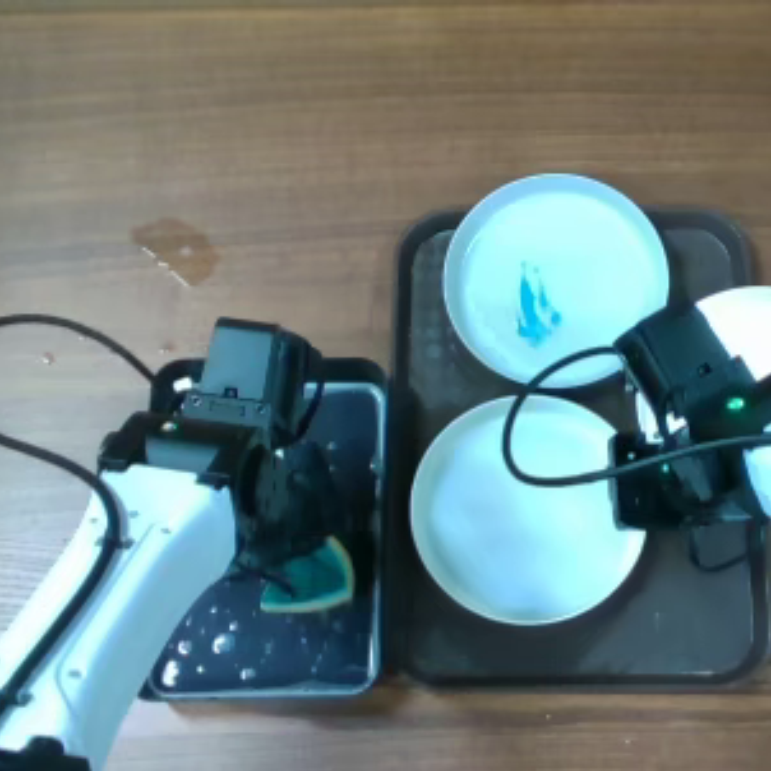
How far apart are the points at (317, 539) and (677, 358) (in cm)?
26.6
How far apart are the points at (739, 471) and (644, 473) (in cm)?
17.6
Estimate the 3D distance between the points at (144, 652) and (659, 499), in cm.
39.6
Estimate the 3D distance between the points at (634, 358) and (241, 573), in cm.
29.3
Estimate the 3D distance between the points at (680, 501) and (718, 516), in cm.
4.4
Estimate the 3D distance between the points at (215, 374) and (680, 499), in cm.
31.4
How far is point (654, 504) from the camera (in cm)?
81.0
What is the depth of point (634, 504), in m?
0.807
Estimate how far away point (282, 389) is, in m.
0.689
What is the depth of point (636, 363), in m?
0.735
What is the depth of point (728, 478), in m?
0.650
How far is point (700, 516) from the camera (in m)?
0.816
